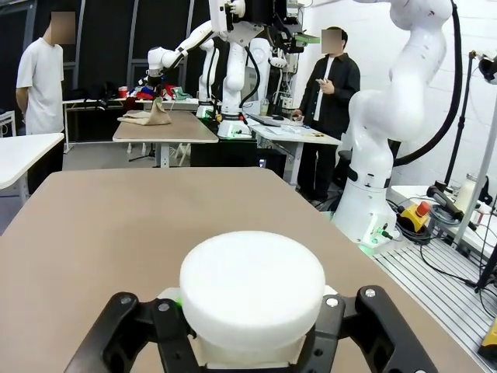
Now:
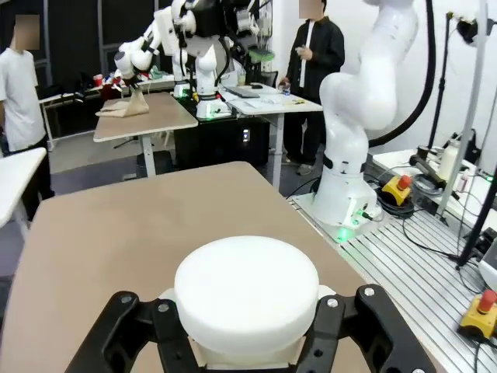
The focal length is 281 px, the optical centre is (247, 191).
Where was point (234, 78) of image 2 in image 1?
[257, 107]
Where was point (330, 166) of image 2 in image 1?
[354, 178]
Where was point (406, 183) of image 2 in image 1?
[425, 210]
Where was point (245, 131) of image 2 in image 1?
[261, 161]
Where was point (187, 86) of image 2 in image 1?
[211, 108]
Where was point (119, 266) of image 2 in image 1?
[125, 235]
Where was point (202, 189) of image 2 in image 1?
[222, 184]
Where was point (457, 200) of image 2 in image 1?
[474, 231]
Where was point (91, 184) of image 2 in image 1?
hidden
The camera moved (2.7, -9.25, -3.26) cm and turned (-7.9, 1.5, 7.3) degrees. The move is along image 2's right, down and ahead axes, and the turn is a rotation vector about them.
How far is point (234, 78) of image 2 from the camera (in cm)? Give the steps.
Match in image 1: (257, 107)
Lens distortion: too large to triangulate
Depth by eye ≈ 256.2 cm
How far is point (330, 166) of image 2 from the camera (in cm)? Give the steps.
Match in image 1: (354, 178)
Lens distortion: too large to triangulate
Depth by eye ≈ 70.0 cm
